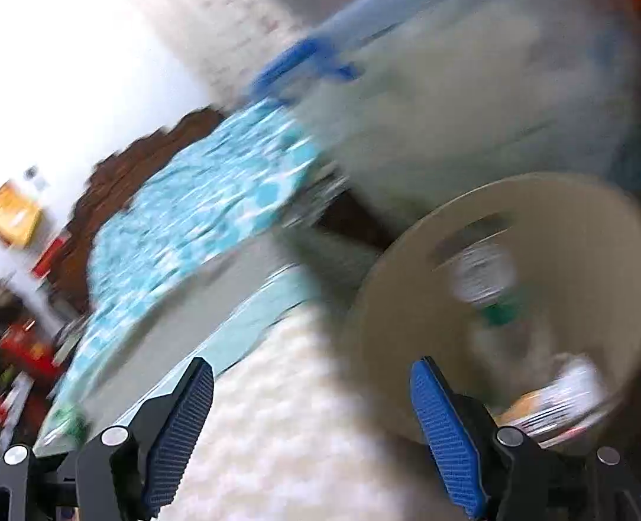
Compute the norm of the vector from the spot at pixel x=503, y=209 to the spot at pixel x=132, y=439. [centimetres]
29 cm
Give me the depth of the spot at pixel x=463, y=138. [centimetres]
29 cm
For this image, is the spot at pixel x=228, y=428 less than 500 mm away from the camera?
Yes
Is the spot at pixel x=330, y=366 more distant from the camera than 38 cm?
No
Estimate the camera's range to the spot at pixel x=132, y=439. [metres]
0.07 m
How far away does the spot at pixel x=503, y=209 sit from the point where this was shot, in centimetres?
27 cm
